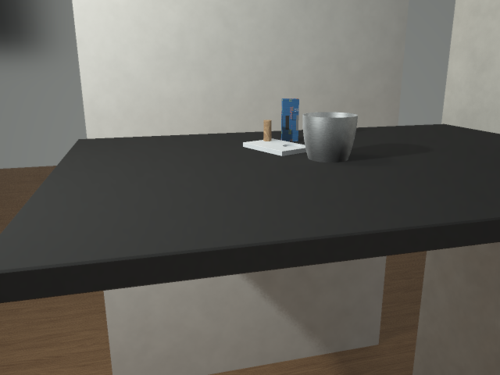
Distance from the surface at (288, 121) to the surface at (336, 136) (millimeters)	237 millimeters
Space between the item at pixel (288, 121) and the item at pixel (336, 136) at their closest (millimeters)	139 millimeters
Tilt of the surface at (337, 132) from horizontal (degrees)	84°
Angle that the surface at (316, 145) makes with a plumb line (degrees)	11°
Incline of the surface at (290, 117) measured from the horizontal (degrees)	90°
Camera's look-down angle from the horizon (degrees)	16°
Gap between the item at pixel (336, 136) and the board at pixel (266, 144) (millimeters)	29 millimeters
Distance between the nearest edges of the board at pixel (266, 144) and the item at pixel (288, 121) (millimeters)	22 millimeters
